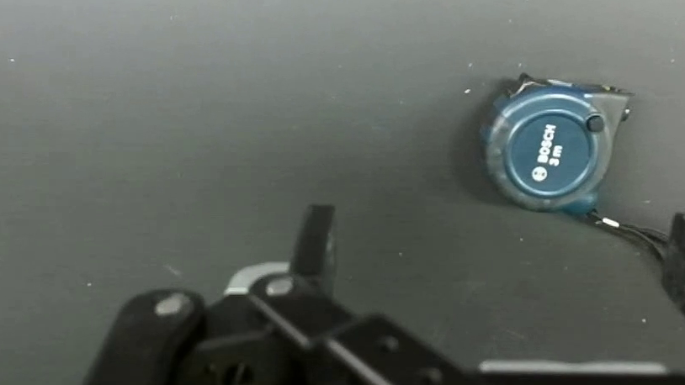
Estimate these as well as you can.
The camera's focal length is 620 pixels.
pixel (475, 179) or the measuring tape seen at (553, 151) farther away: pixel (475, 179)
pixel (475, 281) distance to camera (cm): 33.6
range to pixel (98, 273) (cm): 36.9
